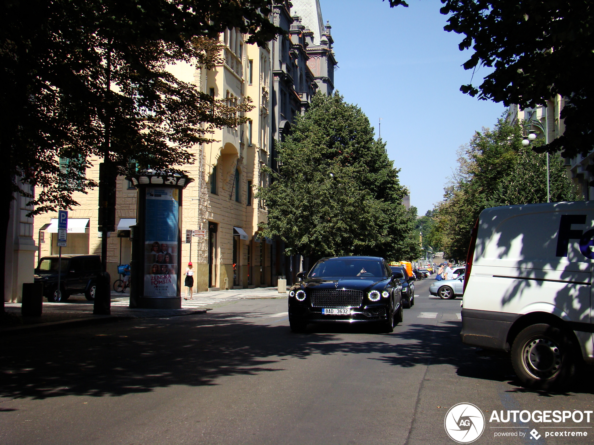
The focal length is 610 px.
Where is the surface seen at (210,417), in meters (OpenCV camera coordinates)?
(-0.78, 1.77, 5.53)

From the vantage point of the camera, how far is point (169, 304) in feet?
69.1

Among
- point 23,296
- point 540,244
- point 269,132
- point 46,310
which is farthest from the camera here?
point 269,132

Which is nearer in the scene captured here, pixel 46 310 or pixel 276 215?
pixel 46 310

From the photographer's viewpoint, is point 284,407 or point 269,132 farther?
point 269,132

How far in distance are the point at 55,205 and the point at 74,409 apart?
36.6ft

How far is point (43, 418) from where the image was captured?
552cm

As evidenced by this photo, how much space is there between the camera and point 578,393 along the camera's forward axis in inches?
266

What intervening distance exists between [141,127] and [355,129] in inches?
1254

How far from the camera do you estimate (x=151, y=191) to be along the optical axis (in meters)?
21.2

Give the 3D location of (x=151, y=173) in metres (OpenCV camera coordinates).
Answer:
(-4.82, -1.62, 20.28)

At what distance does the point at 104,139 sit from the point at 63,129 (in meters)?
0.99

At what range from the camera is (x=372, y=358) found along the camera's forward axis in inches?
359

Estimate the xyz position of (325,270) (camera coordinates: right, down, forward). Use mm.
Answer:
(630, 1056, 13328)

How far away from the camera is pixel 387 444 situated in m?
4.75

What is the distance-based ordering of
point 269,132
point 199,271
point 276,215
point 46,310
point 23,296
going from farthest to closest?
point 269,132, point 276,215, point 199,271, point 46,310, point 23,296

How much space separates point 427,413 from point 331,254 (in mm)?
32760

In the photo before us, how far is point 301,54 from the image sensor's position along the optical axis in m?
58.6

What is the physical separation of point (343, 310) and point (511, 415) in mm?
6231

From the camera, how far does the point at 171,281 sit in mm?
21172

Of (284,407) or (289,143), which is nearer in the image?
(284,407)

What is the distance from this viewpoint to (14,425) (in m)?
5.30

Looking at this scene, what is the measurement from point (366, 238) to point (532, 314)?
33664mm
